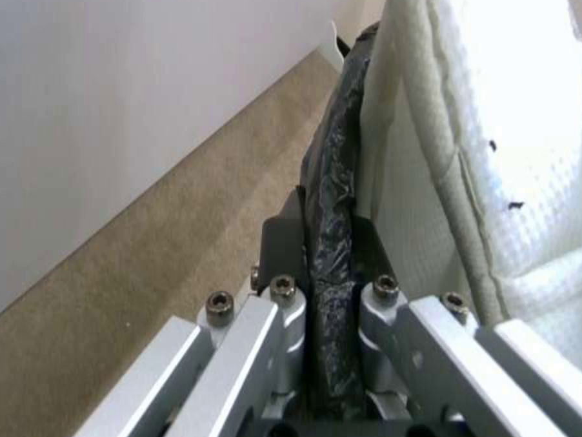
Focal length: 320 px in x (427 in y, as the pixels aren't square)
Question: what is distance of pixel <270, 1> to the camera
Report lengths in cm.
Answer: 62 centimeters

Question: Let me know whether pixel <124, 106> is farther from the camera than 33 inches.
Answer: no

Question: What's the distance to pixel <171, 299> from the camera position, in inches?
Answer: 20 inches

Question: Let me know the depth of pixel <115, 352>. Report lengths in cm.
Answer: 44 centimeters

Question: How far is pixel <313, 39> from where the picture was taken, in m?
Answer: 1.13 meters

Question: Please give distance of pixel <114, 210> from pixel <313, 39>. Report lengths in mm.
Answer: 863 millimeters

